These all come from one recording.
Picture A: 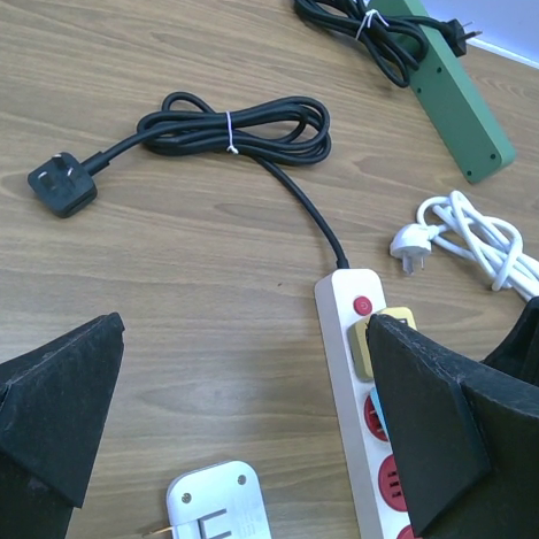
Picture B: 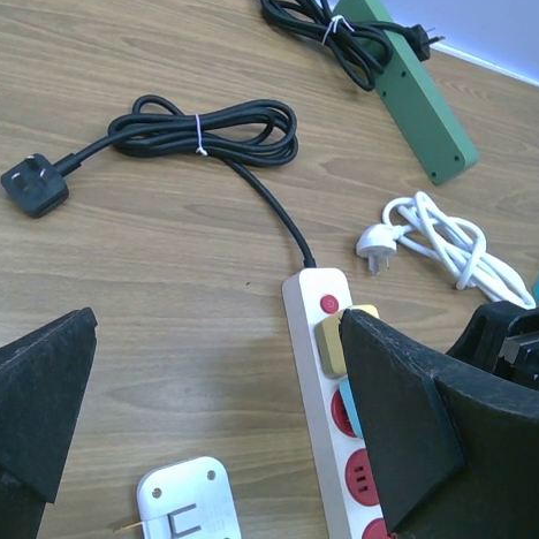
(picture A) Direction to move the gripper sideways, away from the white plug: left.
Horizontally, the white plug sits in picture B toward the right.
